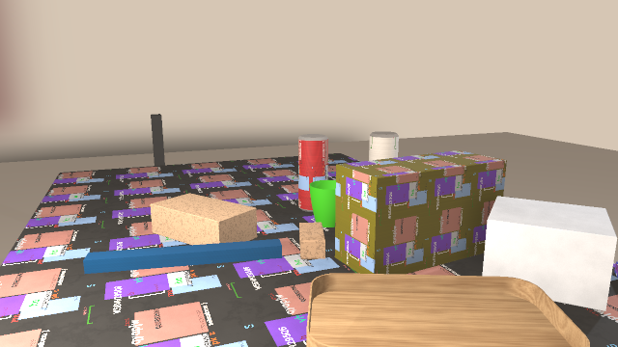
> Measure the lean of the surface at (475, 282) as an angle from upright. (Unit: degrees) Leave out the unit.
0
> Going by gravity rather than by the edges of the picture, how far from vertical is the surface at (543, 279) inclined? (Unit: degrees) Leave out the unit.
0
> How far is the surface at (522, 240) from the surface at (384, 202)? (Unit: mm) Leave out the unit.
156
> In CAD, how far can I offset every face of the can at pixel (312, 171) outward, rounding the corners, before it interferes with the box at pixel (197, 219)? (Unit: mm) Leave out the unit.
145
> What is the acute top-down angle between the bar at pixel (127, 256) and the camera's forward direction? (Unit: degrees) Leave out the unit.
78
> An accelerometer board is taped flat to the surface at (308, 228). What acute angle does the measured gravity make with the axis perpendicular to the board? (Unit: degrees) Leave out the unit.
0
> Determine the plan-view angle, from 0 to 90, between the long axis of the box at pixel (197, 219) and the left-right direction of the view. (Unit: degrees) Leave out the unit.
35
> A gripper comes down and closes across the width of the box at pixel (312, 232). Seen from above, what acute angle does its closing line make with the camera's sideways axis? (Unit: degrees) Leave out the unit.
2
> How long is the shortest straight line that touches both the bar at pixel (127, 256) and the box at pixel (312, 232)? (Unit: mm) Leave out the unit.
25
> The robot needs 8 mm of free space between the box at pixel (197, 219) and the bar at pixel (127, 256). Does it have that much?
no
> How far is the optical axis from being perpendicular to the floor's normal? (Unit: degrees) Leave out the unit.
13
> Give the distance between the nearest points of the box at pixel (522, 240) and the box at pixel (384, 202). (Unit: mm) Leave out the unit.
6
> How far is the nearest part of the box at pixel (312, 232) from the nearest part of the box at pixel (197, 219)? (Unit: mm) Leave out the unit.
64
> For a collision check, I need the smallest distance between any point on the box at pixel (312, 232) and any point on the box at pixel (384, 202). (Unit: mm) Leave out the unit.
13
